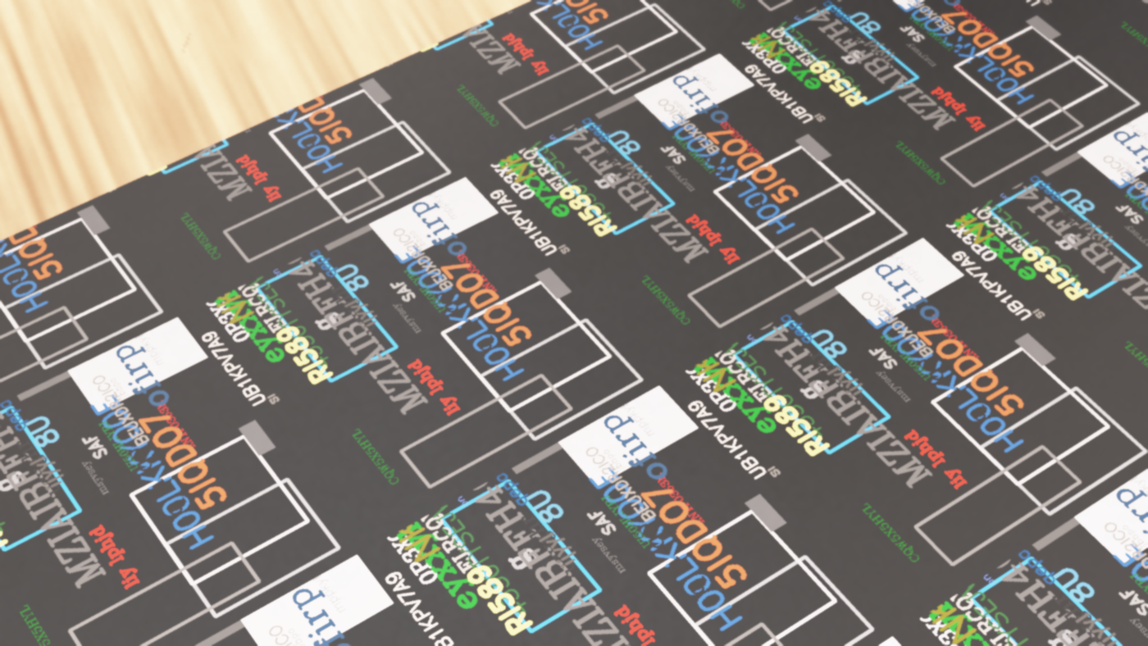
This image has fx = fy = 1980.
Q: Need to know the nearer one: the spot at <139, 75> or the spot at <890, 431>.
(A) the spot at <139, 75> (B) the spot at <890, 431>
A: B
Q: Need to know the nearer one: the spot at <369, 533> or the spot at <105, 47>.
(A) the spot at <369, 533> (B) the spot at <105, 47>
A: A
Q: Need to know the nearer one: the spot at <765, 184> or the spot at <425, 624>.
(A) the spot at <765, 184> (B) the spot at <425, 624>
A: B
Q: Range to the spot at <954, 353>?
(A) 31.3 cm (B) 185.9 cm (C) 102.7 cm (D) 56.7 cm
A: A
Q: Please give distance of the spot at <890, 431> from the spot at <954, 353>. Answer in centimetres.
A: 1.9 cm.
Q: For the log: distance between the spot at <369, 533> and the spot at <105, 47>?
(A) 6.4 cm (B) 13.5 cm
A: B
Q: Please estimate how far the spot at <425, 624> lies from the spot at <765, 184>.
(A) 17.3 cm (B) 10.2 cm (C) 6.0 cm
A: B
